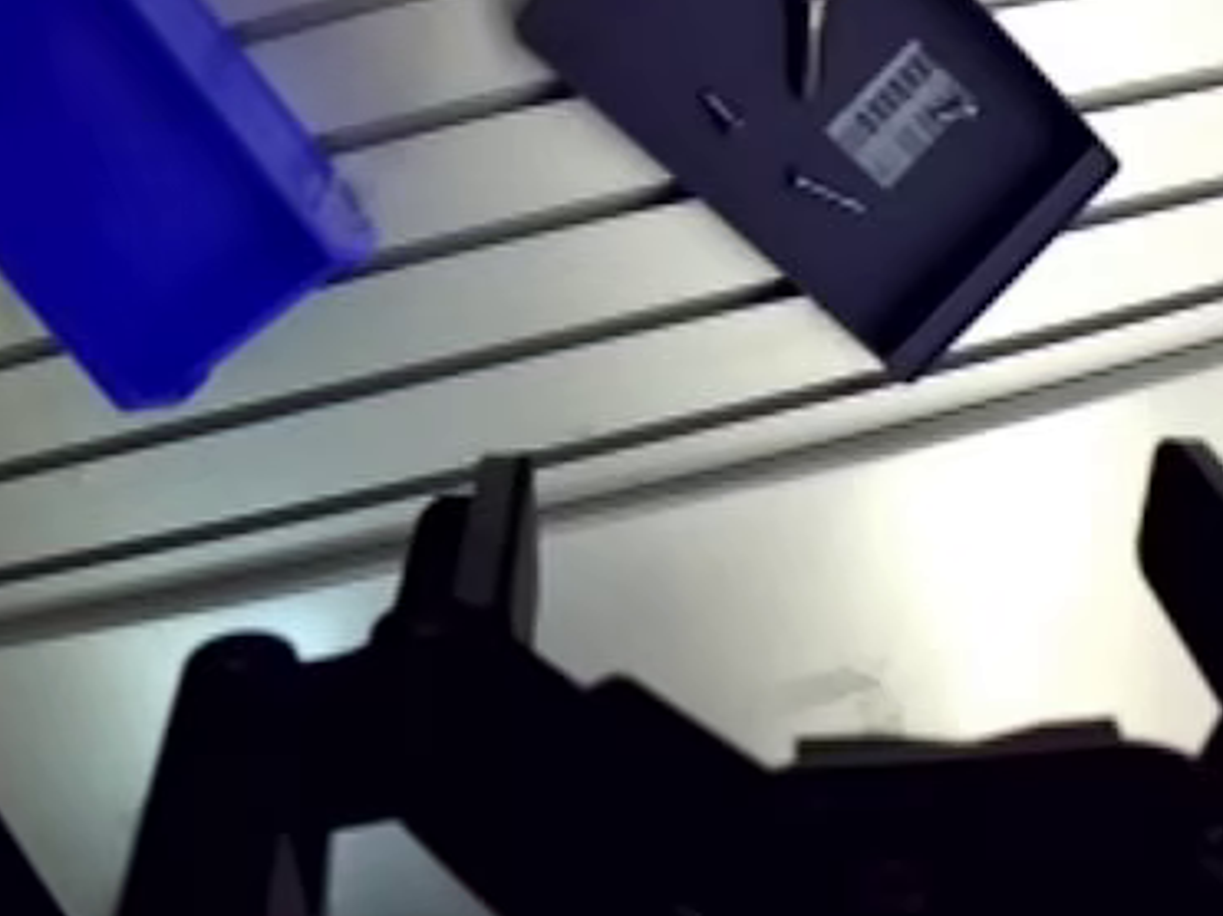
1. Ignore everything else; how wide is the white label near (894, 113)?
5.1 cm
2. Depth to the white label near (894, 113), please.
47.9 cm
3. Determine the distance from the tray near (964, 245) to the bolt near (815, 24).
11.4 cm
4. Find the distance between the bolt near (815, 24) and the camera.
45.2 cm
